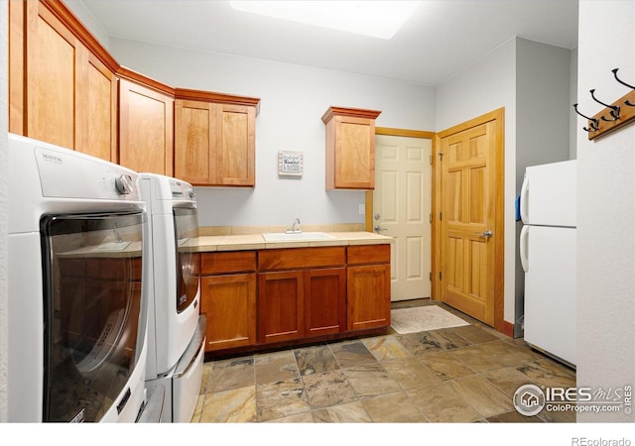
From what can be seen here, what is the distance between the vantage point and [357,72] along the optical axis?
9.71 feet

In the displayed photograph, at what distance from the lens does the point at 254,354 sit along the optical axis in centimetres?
213

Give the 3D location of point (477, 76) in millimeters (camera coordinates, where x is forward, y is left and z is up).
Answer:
(2748, -1718, 1569)

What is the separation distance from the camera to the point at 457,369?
1.90 m

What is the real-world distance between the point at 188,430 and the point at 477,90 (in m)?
3.50

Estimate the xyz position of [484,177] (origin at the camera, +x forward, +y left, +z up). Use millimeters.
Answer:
(2666, -1739, 470)

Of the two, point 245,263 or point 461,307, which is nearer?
point 245,263

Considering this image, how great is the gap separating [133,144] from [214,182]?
64 cm

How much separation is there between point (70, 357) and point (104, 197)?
373mm

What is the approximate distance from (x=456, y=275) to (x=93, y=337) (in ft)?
10.8

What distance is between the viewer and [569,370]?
186cm

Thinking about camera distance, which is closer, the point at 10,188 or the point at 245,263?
the point at 10,188

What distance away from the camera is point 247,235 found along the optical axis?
2637 millimetres

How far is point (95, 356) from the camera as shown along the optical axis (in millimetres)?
644

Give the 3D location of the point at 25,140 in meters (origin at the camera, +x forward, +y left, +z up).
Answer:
(0.47, 0.53, 0.15)

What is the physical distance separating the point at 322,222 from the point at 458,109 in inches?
81.0

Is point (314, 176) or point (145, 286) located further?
point (314, 176)

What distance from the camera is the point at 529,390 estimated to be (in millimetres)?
1671

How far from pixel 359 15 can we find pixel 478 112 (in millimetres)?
1680

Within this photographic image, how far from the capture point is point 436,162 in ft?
10.7

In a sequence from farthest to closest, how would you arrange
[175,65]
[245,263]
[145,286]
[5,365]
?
[175,65] → [245,263] → [145,286] → [5,365]

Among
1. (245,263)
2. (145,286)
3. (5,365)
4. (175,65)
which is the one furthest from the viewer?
(175,65)

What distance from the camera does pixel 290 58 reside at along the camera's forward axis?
2.69 meters
